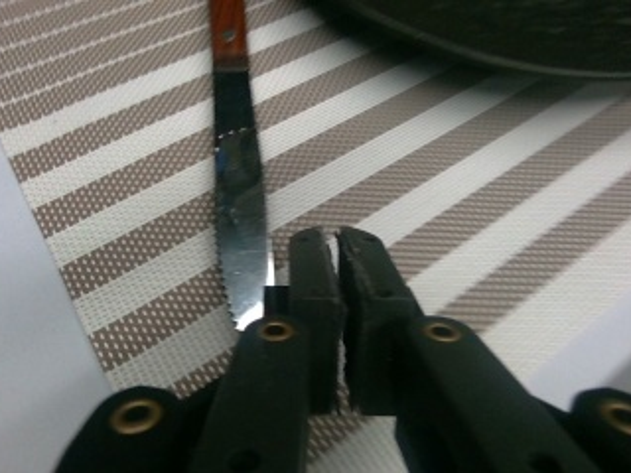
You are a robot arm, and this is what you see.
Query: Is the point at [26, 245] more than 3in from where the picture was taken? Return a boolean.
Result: True
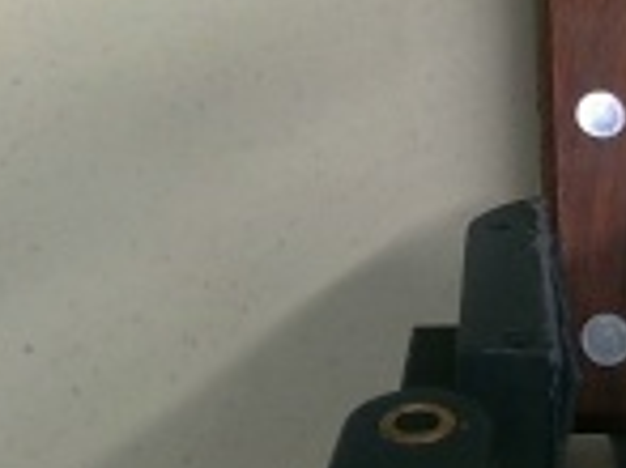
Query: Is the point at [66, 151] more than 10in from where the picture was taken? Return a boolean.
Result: False
